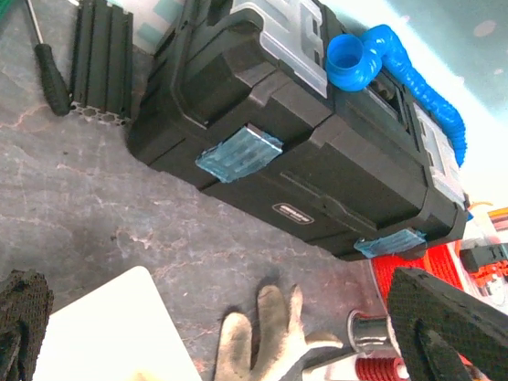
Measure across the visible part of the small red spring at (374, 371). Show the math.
Actual span ≈ 5.1 cm
Endpoints: (356, 371), (398, 371)
Apparent span = 398 - 356 = 42 px
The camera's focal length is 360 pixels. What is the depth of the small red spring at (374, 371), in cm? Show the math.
Depth = focal length × actual span / apparent span = 360 × 5.1 / 42 = 43.7 cm
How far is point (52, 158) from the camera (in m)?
0.329
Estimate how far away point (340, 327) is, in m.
0.491
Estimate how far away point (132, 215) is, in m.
0.360
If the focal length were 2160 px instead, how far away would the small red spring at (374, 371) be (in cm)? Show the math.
Depth = focal length × actual span / apparent span = 2160 × 5.1 / 42 = 262.3 cm
